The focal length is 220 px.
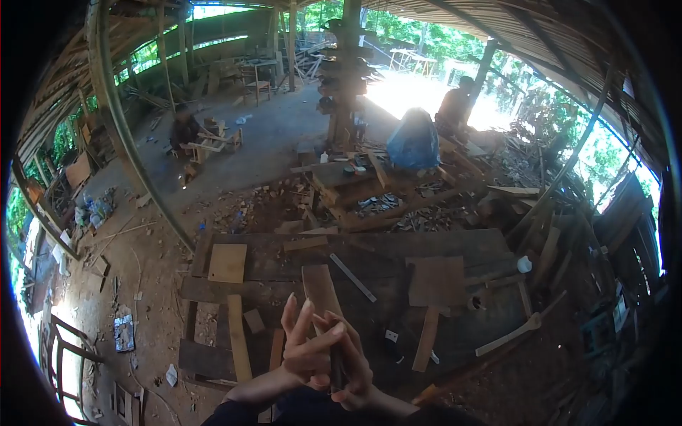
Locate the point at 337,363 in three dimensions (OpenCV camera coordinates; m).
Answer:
(-0.006, 0.177, 0.228)

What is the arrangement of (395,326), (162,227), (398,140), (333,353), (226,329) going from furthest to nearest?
(162,227)
(398,140)
(395,326)
(226,329)
(333,353)

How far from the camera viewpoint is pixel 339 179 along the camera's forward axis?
1336mm

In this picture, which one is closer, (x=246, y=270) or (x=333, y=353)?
(x=333, y=353)

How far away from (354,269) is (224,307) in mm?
651

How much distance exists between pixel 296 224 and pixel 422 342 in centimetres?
152.6

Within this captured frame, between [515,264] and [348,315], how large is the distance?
48.48 inches

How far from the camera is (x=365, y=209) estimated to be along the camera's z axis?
221.3cm

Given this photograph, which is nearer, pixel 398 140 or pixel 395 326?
pixel 395 326

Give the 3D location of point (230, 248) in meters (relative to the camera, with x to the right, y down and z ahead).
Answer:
(-0.573, 0.148, 1.021)

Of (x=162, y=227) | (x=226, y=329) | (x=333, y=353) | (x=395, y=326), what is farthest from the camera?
(x=162, y=227)

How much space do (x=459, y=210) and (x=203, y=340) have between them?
115.86 inches

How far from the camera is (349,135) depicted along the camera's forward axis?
8.655ft

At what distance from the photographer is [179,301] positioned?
1378 mm

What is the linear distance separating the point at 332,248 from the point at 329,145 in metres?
2.112

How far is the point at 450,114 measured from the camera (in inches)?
78.94

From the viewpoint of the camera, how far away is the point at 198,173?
92.35 inches

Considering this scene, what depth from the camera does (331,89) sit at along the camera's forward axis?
93.55 inches

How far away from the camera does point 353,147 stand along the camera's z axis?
105.42 inches

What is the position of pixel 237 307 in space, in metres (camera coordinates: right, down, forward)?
(-0.461, 0.387, 0.835)

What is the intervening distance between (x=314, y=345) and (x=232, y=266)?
2.930 feet

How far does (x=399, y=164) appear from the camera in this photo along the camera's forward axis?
4.552ft
